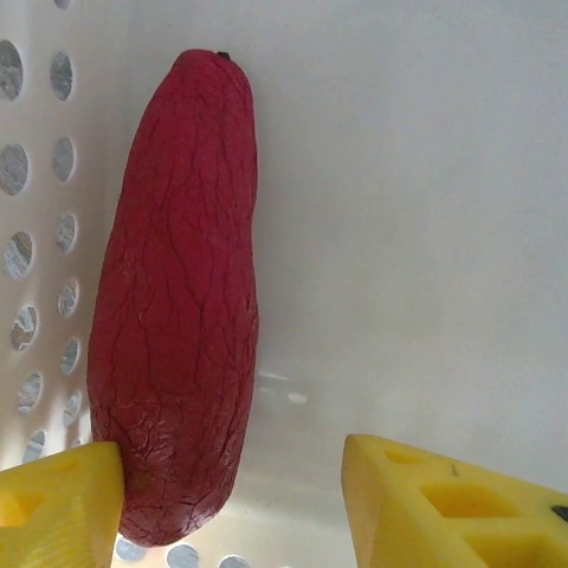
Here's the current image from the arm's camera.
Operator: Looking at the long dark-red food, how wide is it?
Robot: 3 centimeters
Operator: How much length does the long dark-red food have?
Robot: 10 centimeters
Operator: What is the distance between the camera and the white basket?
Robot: 10 centimeters
